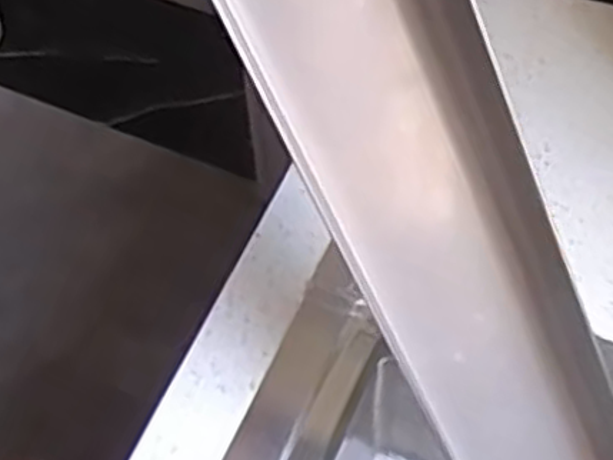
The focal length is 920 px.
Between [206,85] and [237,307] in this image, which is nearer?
[237,307]

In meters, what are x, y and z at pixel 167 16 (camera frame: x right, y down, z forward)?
(-0.235, -0.362, 1.587)

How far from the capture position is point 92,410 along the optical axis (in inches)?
51.77

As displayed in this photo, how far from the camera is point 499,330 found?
342 mm

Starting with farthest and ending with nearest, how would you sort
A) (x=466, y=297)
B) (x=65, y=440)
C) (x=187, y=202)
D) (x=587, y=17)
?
(x=187, y=202) > (x=65, y=440) > (x=587, y=17) > (x=466, y=297)

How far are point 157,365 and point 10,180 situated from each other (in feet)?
1.359

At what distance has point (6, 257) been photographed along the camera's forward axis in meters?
1.458

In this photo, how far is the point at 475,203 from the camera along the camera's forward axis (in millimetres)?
321

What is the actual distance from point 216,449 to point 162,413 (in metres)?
0.035

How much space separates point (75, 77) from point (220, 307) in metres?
1.150

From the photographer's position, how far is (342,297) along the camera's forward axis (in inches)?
20.26

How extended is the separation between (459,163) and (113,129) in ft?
4.203

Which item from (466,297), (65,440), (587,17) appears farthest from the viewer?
(65,440)

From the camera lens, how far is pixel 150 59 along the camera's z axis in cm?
155.3

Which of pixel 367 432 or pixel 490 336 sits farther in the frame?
pixel 367 432

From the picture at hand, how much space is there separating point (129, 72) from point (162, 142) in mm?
139

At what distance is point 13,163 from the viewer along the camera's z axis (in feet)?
5.016

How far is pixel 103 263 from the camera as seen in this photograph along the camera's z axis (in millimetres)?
1453

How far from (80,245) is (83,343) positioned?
17.0 centimetres

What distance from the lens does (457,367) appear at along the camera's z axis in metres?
0.354

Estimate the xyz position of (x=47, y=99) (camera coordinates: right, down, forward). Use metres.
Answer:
(-0.435, -0.219, 1.572)

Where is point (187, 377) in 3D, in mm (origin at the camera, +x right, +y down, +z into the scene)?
(-64, 80, 497)
